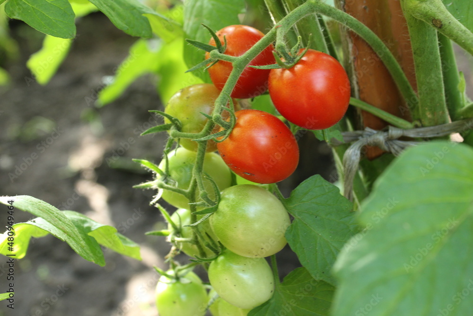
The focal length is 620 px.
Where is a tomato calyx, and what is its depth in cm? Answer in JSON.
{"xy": [287, 57], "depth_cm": 26.5}
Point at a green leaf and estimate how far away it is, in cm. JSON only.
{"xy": [319, 225], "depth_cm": 29.0}
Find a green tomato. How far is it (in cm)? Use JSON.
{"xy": [250, 221], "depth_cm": 27.8}
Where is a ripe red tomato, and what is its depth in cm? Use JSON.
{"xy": [311, 91], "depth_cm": 26.6}
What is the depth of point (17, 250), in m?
0.317
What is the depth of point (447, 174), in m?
0.210
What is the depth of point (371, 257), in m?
0.198
